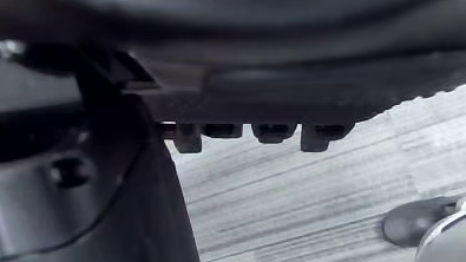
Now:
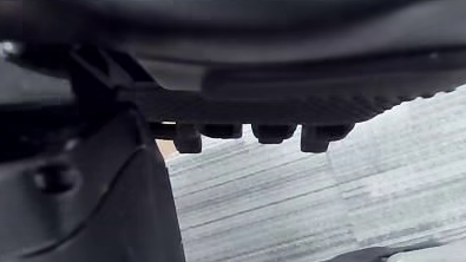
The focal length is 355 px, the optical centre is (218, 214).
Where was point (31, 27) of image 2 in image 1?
on the gripper
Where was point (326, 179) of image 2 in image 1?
[384, 131]
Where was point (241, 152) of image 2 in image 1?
hidden
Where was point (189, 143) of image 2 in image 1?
on the gripper
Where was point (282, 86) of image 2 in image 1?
on the gripper
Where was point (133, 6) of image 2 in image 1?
on the gripper
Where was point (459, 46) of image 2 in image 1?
on the gripper
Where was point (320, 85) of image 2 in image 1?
on the gripper
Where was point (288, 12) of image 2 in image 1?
on the gripper
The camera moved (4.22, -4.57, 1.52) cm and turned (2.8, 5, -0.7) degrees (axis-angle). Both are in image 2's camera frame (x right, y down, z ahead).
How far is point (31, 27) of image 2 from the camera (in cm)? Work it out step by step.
Match in image 1: it moves with the camera, so can't triangulate
Estimated depth ≈ 4.6 cm
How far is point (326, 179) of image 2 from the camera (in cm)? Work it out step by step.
Match in image 1: (384, 131)
Lens distortion: small
Corrected for the turn = (384, 131) rotated by (-2.8, -5, 0.7) degrees = (347, 153)
Shift in y = 153 - 179 = -26 px
Pixels from centre = 153 - 214 = -61 px
Depth = (focal length × move down - pixels from centre × move ahead) / shift = (355 × (-4.57) - (-61) × 1.52) / (-26) = (-1622.35 - (-92.72)) / (-26) = -1529.63 / (-26) = 58.8 cm
